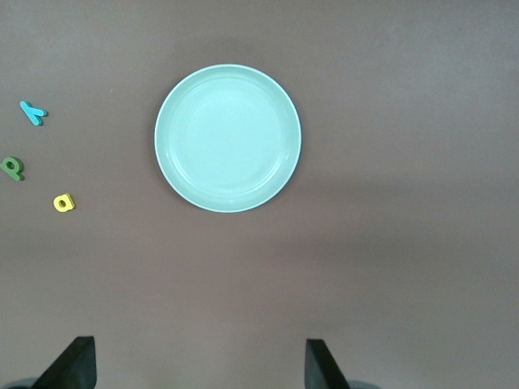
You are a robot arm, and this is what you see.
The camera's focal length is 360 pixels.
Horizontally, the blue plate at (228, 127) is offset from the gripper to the right.
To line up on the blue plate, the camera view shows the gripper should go up.
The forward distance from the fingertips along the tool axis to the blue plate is 35.2 cm.
